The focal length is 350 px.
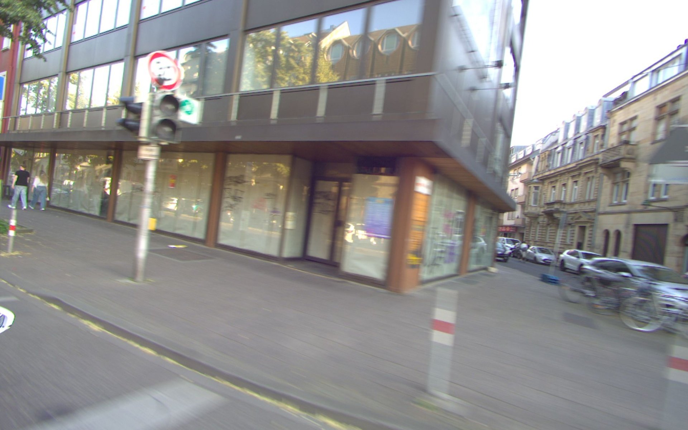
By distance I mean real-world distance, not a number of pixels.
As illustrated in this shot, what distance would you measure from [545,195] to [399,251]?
1553 inches

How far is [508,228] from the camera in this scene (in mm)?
48710

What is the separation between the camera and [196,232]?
1101 cm

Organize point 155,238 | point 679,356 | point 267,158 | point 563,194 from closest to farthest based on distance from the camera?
point 679,356, point 267,158, point 155,238, point 563,194

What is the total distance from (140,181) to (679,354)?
15244 millimetres

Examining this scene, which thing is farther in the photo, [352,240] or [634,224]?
[634,224]

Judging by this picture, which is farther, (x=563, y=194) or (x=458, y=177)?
(x=563, y=194)

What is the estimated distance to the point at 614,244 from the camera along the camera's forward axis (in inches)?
1073

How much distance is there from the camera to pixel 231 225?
1019cm

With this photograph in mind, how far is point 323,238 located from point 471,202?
518 centimetres

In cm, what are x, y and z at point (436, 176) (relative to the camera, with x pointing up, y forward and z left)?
(113, 859, -222)

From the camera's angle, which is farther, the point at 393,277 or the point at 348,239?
the point at 348,239

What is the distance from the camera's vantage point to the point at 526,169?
1872 inches

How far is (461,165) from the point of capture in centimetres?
740

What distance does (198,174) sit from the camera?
436 inches

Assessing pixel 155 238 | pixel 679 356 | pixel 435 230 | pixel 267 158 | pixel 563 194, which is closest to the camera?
pixel 679 356

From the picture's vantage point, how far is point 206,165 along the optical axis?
35.7ft

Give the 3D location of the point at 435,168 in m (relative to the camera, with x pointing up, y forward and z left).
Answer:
(1.25, 8.15, -2.08)

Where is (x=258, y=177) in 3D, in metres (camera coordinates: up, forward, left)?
(1.24, 9.70, 2.39)

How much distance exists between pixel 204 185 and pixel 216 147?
1789mm

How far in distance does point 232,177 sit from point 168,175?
125 inches

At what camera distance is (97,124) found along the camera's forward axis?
14.6 metres

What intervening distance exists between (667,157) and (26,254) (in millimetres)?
12109
